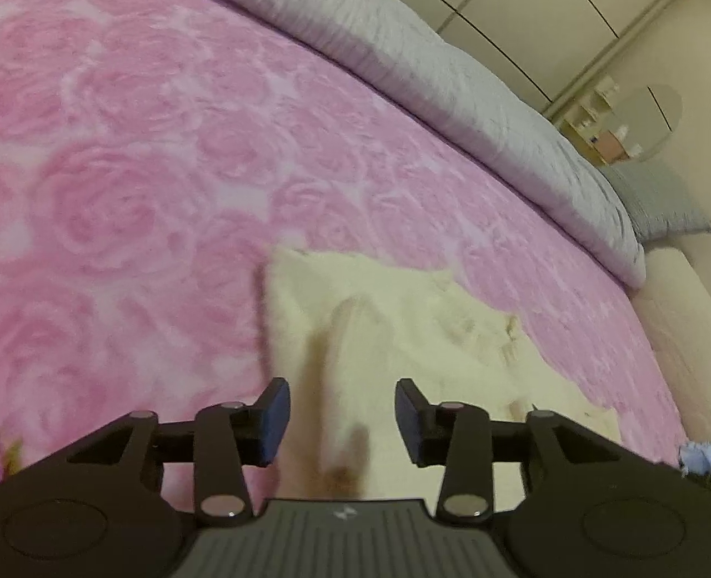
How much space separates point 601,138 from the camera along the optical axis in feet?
5.512

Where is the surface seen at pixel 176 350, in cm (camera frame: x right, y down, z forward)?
(-9.4, 3.2, 20.3)

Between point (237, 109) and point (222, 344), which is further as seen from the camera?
point (237, 109)

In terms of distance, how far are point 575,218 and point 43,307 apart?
1129 millimetres

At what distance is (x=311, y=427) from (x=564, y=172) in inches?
39.45

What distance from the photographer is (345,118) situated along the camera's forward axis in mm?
538

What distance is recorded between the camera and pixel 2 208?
16.8cm

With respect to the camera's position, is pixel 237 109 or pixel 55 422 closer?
pixel 55 422

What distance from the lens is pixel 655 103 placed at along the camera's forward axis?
1.506m

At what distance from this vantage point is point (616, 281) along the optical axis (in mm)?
1193

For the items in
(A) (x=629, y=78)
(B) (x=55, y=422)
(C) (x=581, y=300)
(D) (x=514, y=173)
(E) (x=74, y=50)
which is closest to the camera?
(B) (x=55, y=422)

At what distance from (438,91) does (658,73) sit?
1788 millimetres

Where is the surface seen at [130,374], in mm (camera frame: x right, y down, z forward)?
(-108, 41, 177)

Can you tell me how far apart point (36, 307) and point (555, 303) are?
28.17 inches

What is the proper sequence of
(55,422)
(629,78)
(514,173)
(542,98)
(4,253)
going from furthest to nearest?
(542,98)
(629,78)
(514,173)
(4,253)
(55,422)

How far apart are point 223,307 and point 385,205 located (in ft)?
0.877

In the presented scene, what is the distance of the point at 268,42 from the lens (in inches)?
21.56

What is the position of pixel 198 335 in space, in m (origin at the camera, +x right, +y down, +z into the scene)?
(-0.087, 0.026, 0.218)

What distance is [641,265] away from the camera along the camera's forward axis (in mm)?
1144

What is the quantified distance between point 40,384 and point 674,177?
1792 mm

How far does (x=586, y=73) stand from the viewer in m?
1.879

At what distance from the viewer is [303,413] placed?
0.690 feet

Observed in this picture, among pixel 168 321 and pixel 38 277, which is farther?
pixel 168 321
